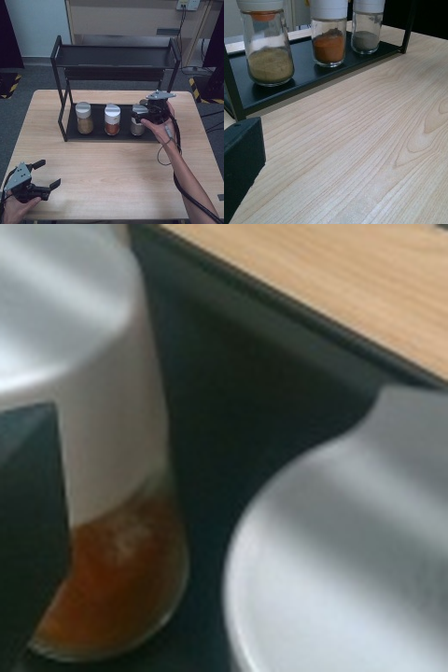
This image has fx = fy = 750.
closer one (the spot at x=187, y=625, the spot at x=87, y=370): The spot at x=87, y=370
closer one (the spot at x=418, y=287, the spot at x=173, y=459): The spot at x=173, y=459
closer one (the spot at x=184, y=656, the spot at x=208, y=374): The spot at x=184, y=656
line length the spot at x=208, y=374 to the spot at x=187, y=625: 12.4 centimeters
camera depth of the spot at x=39, y=508: 9.2 centimeters
the spot at x=184, y=656–the spot at x=418, y=287 distance: 23.7 centimeters
the spot at x=39, y=508 distance from the spot at x=173, y=459: 23.1 centimeters
